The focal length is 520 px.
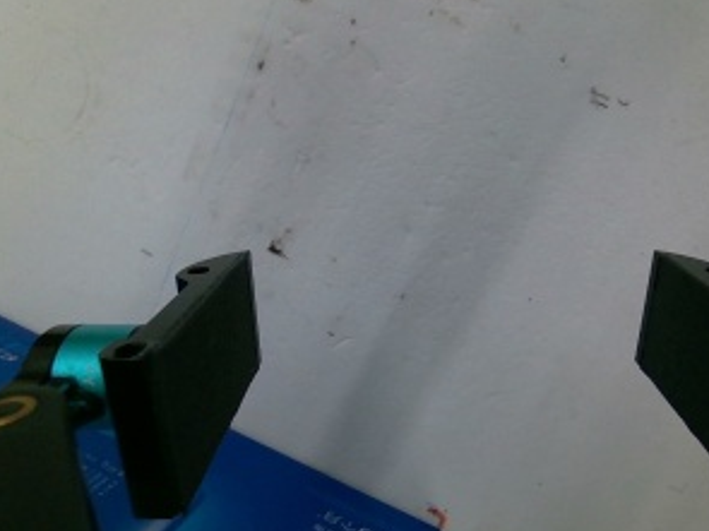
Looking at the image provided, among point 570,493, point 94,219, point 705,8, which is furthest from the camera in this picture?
point 94,219

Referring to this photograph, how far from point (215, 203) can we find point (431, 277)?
9.8 cm

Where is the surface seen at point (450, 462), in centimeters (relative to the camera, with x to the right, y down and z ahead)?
(4.2, 8.6, 22.3)

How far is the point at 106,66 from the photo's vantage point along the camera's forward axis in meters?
0.23

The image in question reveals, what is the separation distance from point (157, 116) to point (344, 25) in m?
0.09

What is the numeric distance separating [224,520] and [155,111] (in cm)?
16.6

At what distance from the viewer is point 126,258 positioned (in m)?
0.24

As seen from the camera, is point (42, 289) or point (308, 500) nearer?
point (308, 500)

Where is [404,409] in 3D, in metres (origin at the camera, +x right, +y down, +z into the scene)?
(0.022, 0.062, 0.224)

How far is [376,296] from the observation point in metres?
0.22

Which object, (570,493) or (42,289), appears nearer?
(570,493)

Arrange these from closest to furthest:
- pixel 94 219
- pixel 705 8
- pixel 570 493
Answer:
pixel 705 8
pixel 570 493
pixel 94 219

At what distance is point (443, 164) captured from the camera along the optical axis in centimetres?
21.2

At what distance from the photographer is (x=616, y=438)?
210mm

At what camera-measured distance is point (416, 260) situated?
8.55 inches

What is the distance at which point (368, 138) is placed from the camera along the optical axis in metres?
0.22

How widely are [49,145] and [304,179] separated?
0.374 ft

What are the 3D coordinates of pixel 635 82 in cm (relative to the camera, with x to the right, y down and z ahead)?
(11.1, -7.2, 19.6)

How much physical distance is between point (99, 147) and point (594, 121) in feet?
0.68

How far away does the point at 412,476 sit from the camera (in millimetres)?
226

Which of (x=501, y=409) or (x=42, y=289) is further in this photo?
(x=42, y=289)

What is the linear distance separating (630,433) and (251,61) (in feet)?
0.73

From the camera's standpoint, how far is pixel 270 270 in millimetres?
228
